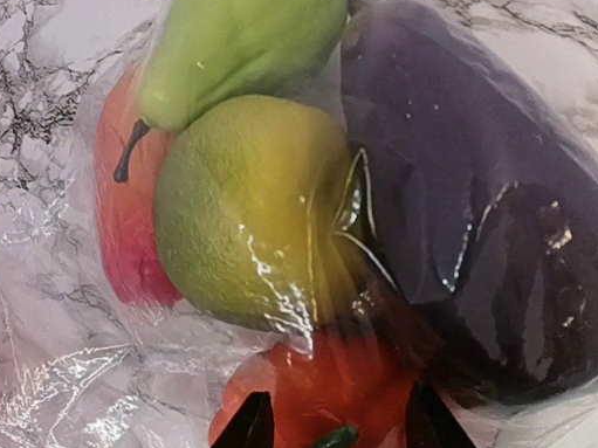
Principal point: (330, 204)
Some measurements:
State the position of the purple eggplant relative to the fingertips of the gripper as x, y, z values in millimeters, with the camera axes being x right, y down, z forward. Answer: (34, -44, -14)
